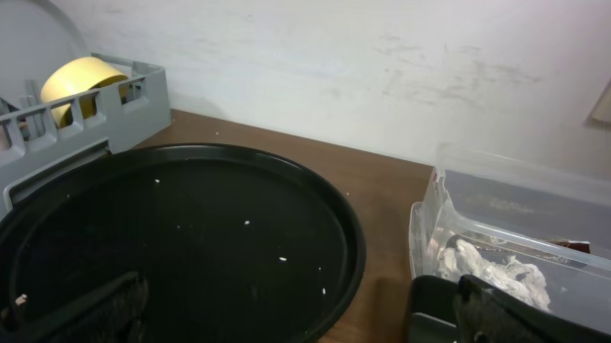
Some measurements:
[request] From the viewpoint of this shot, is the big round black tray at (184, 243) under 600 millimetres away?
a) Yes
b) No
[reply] a) Yes
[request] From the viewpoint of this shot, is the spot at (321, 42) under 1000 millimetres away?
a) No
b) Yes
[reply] b) Yes
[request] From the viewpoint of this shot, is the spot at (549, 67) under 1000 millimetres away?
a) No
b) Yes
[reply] b) Yes
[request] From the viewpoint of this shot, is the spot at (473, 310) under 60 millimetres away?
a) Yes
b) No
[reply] b) No
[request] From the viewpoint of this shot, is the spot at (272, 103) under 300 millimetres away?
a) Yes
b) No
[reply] b) No
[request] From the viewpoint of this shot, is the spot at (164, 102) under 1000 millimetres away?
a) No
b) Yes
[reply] b) Yes
